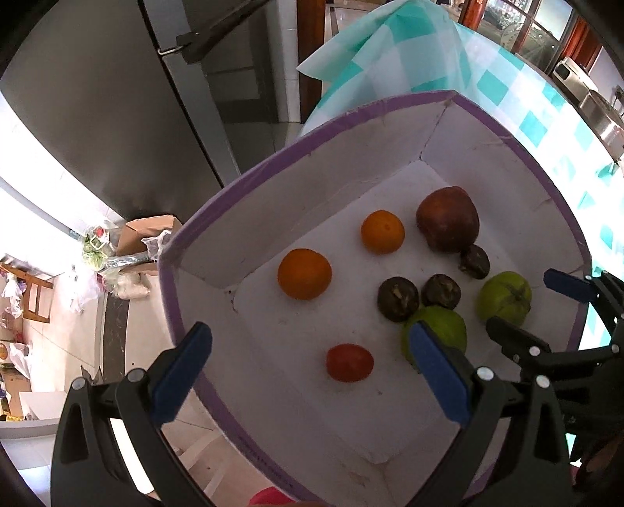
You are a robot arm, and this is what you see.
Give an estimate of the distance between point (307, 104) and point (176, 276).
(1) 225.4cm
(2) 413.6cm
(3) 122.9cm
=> 3
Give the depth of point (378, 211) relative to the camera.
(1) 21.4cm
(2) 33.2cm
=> 1
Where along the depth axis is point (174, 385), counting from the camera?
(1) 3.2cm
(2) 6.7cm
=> 2
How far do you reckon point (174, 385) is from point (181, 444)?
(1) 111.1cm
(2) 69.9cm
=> 1
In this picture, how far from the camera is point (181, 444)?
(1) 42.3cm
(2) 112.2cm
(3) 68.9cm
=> 3
